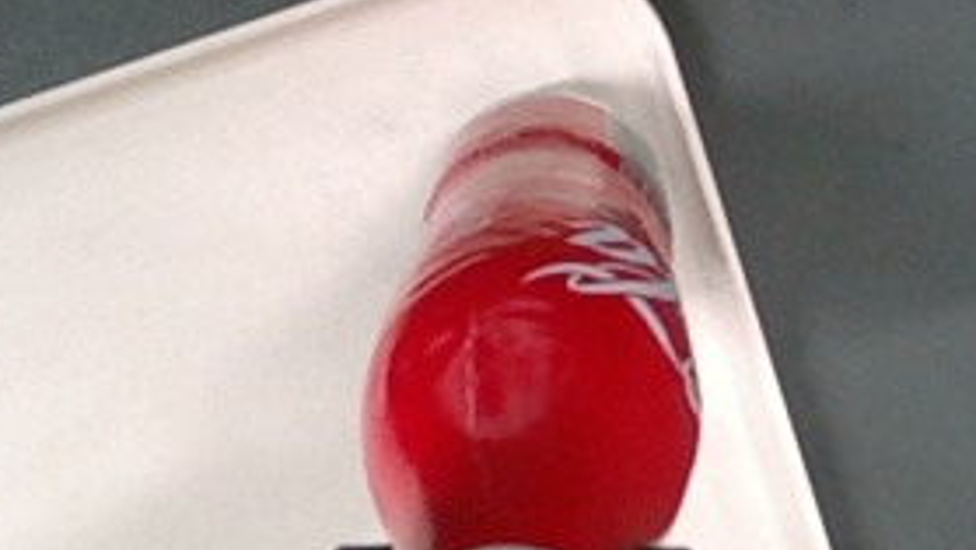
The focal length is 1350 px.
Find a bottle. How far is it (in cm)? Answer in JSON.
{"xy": [529, 404], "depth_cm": 17.9}
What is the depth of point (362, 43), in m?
0.306
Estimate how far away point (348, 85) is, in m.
0.308
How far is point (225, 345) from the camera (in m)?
0.321
